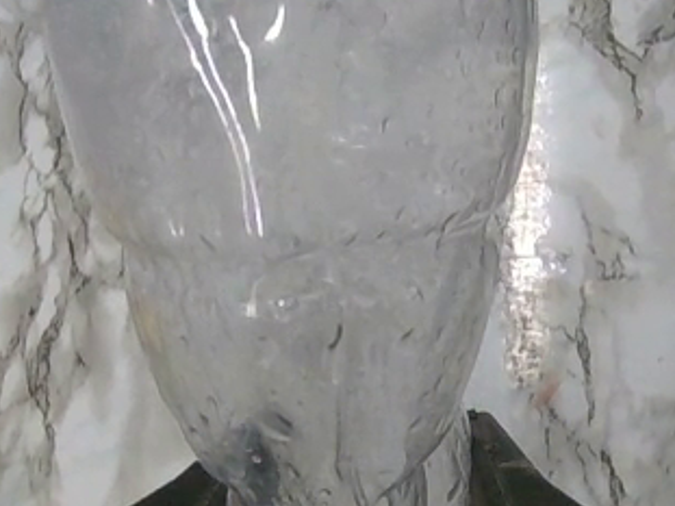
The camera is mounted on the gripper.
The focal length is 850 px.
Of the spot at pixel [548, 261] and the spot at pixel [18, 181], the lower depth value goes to the spot at pixel [548, 261].
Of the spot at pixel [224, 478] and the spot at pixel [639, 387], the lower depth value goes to the spot at pixel [224, 478].
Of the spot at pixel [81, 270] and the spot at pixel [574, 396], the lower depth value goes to the spot at pixel [574, 396].
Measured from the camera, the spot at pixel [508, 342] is 29.8 cm away.
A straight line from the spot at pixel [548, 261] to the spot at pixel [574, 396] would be 5.0 cm long.
